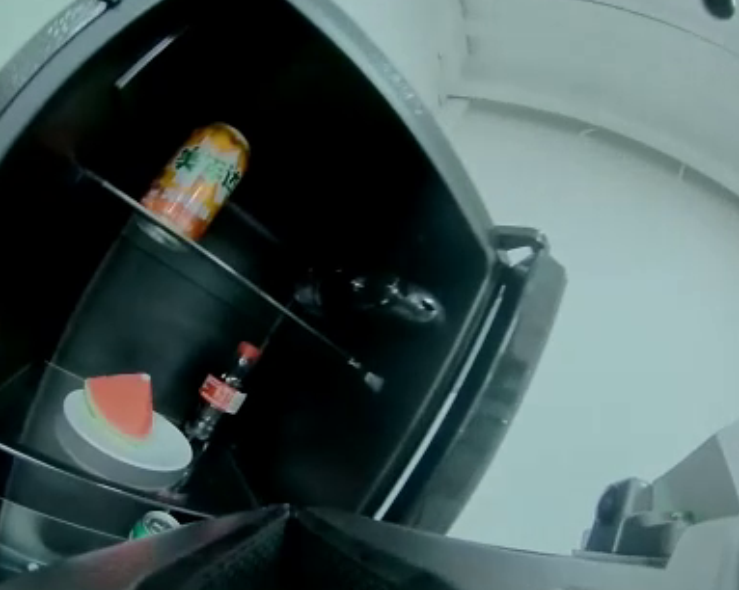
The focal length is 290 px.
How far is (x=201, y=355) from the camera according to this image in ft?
1.240

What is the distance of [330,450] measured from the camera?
9.92 inches

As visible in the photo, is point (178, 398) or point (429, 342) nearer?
point (429, 342)

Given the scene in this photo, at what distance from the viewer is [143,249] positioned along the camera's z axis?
0.323 m

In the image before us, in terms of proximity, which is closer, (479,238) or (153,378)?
(479,238)

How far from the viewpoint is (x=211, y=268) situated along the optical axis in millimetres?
387

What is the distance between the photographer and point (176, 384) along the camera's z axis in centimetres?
34.9

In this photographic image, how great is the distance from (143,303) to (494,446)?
1.447 feet

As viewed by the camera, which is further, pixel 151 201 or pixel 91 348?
pixel 91 348

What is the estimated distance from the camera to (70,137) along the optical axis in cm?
9.9

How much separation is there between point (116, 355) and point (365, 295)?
34.0 cm

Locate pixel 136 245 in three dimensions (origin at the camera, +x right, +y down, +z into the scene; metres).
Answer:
(-0.301, -0.083, 0.316)

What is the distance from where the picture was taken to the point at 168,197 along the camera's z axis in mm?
198

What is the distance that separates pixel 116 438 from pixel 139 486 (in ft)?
0.180

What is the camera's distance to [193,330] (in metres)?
0.372

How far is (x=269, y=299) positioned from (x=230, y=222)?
0.232 metres

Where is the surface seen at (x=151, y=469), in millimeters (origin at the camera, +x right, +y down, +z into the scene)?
(-190, 151, 179)

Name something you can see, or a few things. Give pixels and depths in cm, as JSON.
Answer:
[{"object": "plate", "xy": [159, 452], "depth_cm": 21.1}, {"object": "wedge", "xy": [122, 398], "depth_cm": 20.7}, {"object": "orange can", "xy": [195, 180], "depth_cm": 21.1}]
